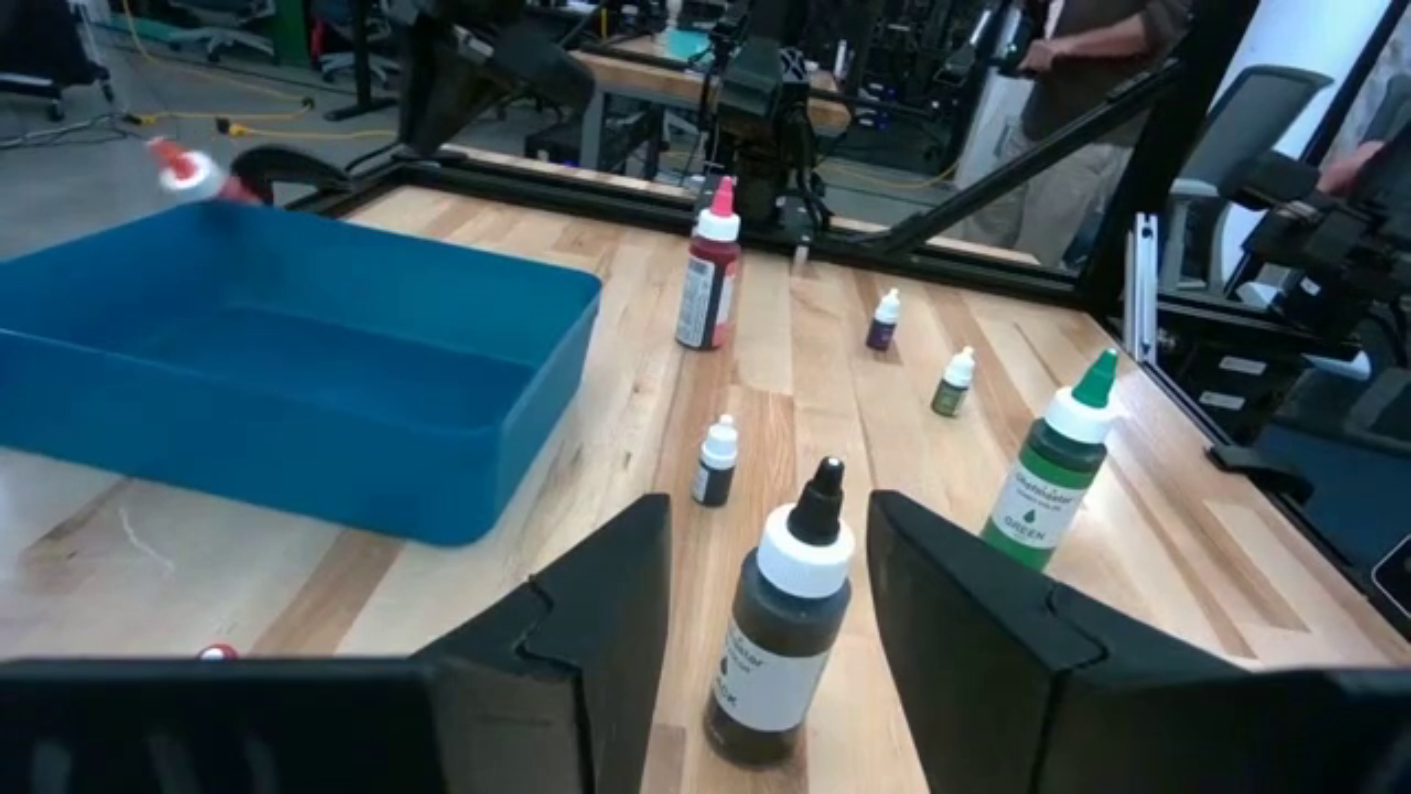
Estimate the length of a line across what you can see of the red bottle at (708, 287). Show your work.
Actual size ≈ 12.0 cm
Edge pixels: (699, 349), (726, 177)
Size in the image = √((726 - 699)² + (349 - 177)²) = 174 px
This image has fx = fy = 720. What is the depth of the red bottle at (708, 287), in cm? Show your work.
Depth = focal length × actual size / size in the image = 720 × 12.0 / 174 = 49.7 cm
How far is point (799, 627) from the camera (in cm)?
21.3
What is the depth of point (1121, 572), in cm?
37.9
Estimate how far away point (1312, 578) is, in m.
0.40
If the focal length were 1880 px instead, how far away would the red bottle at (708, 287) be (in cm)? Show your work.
Depth = focal length × actual size / size in the image = 1880 × 12.0 / 174 = 129.7 cm
